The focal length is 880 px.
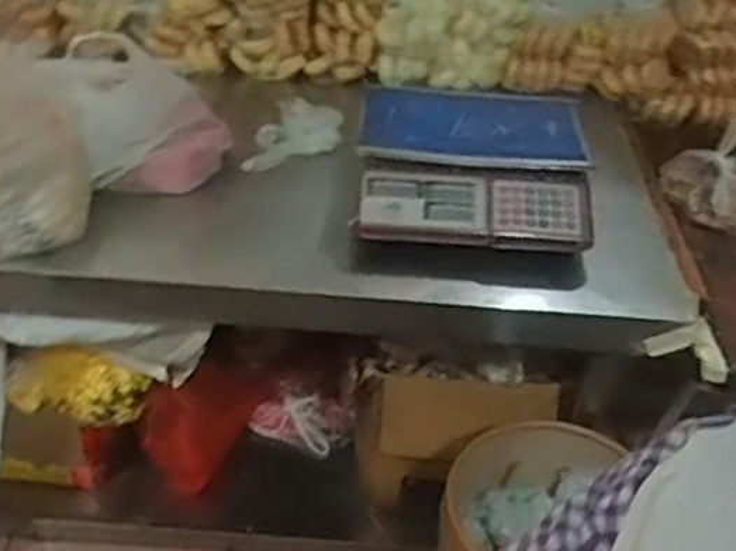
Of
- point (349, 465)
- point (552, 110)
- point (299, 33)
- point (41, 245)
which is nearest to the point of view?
point (41, 245)

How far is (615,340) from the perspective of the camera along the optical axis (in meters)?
1.143

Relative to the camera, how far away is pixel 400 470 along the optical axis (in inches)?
60.94

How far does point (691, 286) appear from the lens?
1160 millimetres

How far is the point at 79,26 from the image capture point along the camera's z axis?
5.215ft

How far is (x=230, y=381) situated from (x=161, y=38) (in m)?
0.718

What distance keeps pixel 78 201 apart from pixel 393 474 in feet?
2.399

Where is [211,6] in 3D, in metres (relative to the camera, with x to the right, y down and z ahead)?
(-0.270, -0.465, 1.513)

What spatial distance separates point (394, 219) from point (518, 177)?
18.1cm

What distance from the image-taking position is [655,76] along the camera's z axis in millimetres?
1495

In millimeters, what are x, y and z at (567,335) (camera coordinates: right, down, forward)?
(265, 79, 1162)

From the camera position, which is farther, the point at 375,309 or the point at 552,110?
the point at 552,110

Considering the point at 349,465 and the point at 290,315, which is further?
the point at 349,465

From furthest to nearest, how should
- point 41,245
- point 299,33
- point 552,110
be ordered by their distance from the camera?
point 299,33 → point 552,110 → point 41,245

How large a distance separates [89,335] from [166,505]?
509 mm

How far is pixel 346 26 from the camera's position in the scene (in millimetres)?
1496

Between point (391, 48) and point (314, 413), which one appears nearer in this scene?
point (391, 48)

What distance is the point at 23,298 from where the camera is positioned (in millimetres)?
1204

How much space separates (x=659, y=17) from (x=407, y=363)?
0.721 m

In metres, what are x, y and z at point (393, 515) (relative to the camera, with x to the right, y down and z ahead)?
(0.046, 0.435, 1.590)

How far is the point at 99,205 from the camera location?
48.47 inches

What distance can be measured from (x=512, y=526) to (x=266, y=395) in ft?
2.385

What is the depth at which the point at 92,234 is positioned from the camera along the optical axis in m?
1.201
